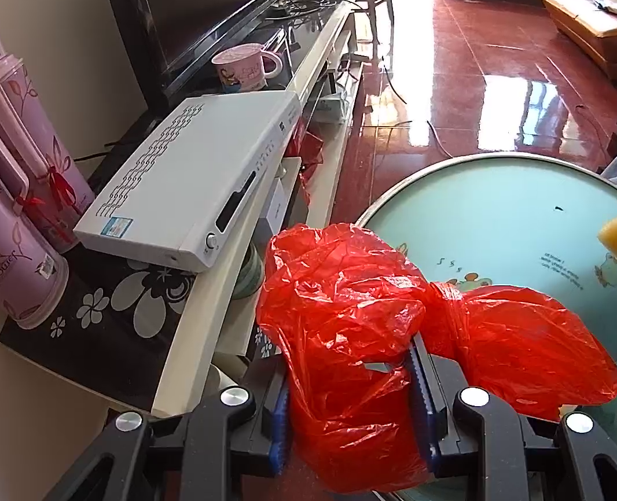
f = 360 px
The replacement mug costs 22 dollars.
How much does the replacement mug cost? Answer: 22 dollars.
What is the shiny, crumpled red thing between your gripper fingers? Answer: It is a red plastic bag.
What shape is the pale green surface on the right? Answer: The pale green surface is round.
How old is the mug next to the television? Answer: I can't tell from the photo.
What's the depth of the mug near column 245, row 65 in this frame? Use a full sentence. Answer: Seen from the camera, the mug near column 245, row 65 lies at a depth of 61.1 cm.
